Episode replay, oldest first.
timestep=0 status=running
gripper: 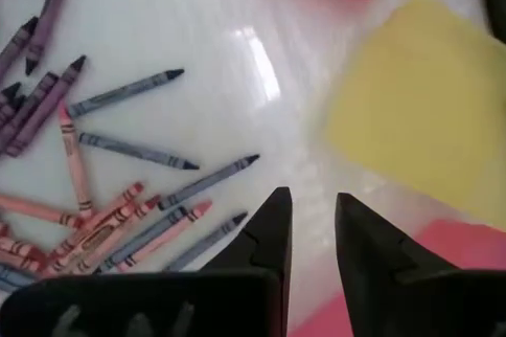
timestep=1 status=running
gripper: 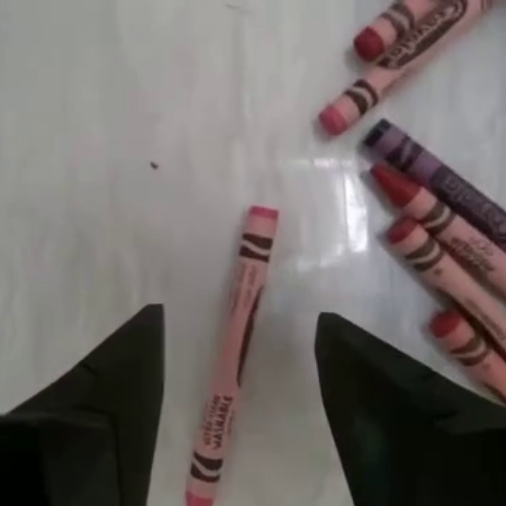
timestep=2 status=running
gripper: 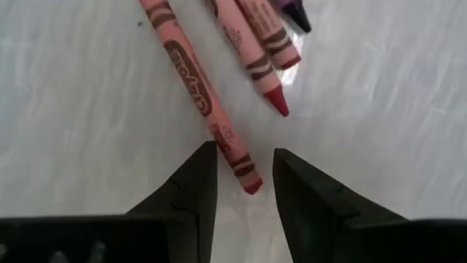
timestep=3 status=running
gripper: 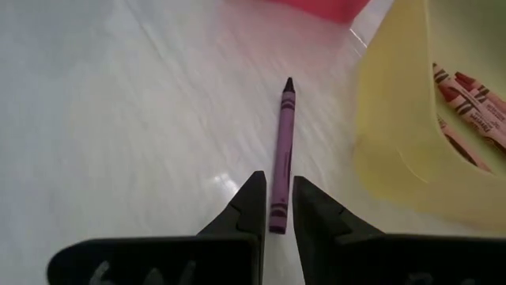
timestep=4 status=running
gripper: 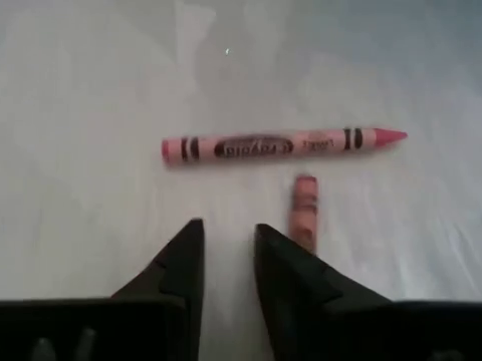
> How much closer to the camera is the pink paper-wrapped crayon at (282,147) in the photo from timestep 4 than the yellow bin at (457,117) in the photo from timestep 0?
7.5 in
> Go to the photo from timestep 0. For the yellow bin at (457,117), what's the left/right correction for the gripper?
6.0 in right
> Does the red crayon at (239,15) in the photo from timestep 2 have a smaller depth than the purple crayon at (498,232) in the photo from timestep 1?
Yep
